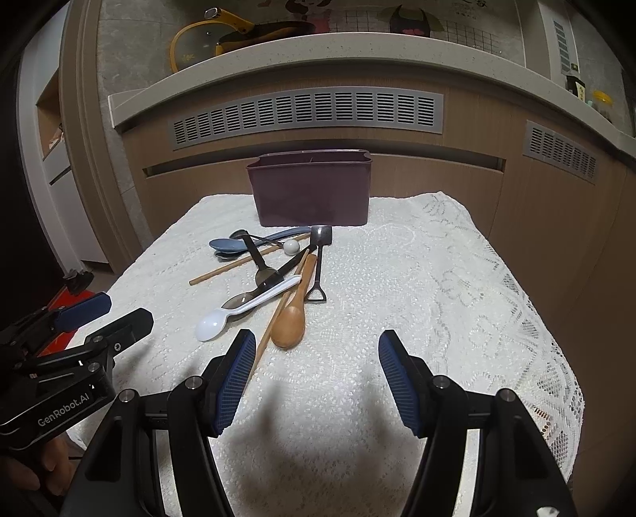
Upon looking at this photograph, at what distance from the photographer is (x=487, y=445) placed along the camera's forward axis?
0.165 feet

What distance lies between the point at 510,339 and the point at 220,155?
23.79 inches

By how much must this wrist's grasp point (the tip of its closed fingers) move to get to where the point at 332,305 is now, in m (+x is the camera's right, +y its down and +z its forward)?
(0.014, 0.001, 0.127)

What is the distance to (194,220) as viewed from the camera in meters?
0.45

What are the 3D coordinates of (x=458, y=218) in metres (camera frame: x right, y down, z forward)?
(0.231, -0.084, 0.350)

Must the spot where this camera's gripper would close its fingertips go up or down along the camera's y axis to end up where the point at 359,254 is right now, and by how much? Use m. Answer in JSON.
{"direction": "up", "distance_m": 0.056}

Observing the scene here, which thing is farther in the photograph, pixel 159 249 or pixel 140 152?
pixel 140 152

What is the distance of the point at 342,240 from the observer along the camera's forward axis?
35.4 cm

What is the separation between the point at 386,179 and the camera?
446mm

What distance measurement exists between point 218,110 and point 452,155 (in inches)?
19.08

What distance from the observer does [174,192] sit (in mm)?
548

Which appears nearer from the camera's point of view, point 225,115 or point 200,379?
point 200,379

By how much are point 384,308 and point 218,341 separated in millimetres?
173

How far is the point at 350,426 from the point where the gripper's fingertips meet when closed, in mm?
89

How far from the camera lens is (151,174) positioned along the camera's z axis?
0.53 m

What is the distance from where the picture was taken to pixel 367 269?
29.7 cm

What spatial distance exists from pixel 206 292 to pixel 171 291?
58mm

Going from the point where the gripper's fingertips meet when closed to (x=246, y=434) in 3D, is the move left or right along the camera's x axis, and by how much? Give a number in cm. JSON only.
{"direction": "left", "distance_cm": 5.7}

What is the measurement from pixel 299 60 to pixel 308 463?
1.738 ft

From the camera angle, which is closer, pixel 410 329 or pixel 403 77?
pixel 410 329

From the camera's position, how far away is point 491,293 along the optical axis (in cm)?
23.1

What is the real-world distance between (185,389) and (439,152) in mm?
507

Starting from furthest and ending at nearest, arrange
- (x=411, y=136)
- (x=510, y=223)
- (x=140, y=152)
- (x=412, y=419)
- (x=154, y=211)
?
(x=154, y=211), (x=140, y=152), (x=510, y=223), (x=411, y=136), (x=412, y=419)

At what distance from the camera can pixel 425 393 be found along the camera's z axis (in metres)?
0.07

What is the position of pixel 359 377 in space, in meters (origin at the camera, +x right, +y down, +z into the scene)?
(0.034, 0.090, 0.189)

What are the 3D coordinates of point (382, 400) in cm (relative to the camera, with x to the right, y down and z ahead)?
(5.1, 10.4, 17.0)

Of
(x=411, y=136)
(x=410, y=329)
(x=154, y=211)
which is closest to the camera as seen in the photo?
(x=410, y=329)
